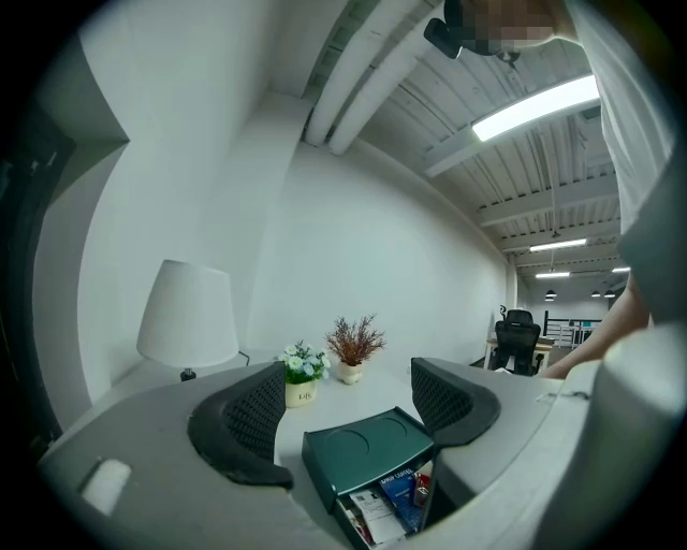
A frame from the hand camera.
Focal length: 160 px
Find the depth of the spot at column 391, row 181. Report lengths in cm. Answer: 151.6 cm
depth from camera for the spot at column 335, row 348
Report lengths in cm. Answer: 59.9 cm
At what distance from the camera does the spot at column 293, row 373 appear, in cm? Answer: 39.5 cm
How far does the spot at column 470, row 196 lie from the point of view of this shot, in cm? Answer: 208.8 cm
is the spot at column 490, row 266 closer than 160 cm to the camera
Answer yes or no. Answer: No
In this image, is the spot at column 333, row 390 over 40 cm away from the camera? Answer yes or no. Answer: Yes
